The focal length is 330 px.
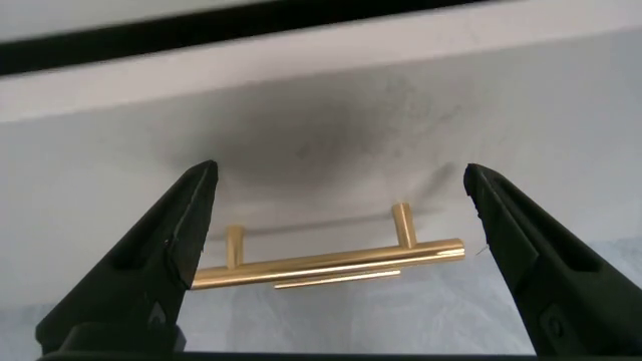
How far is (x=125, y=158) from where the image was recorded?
0.136 metres

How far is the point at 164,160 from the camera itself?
0.452 feet
